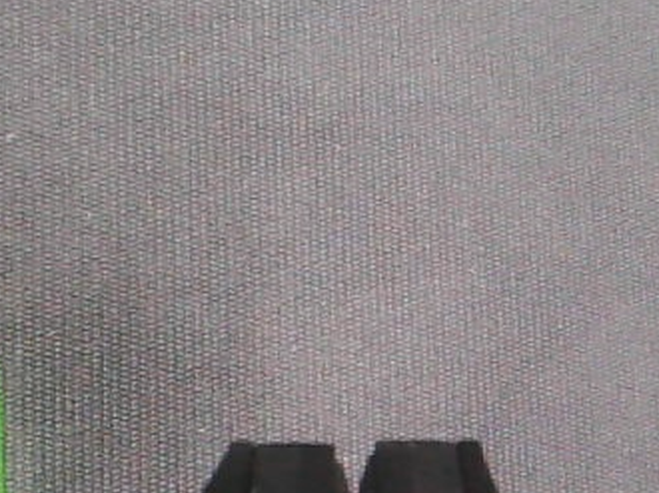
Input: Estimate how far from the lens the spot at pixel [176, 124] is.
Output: 25.9 centimeters
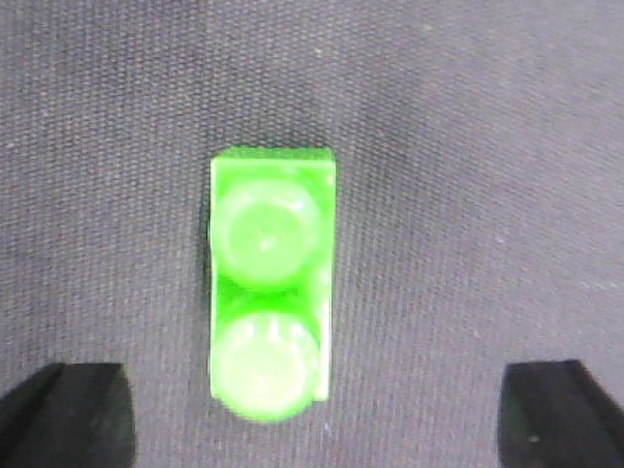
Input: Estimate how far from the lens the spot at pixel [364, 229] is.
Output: 20.2 centimeters
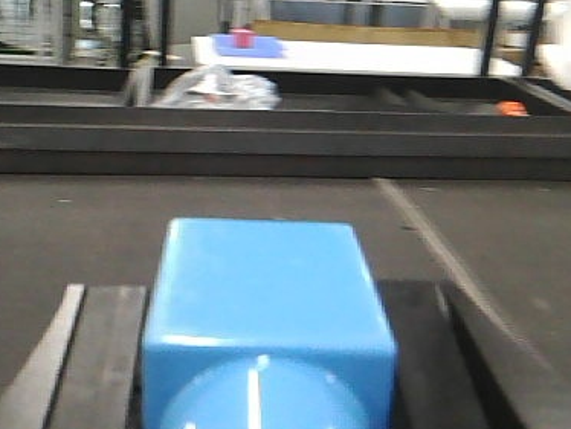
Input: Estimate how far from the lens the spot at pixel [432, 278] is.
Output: 86.1 centimeters
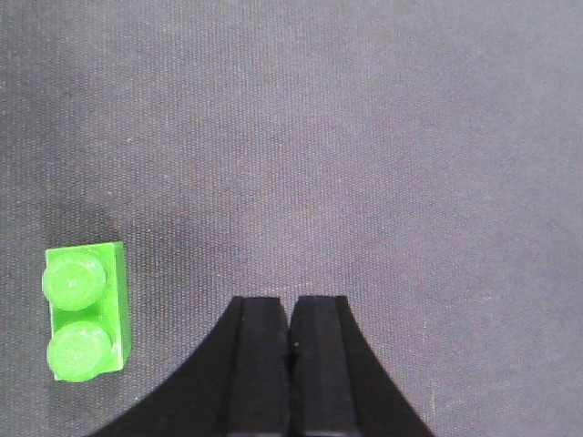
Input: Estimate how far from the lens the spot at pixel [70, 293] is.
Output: 19.7 centimeters
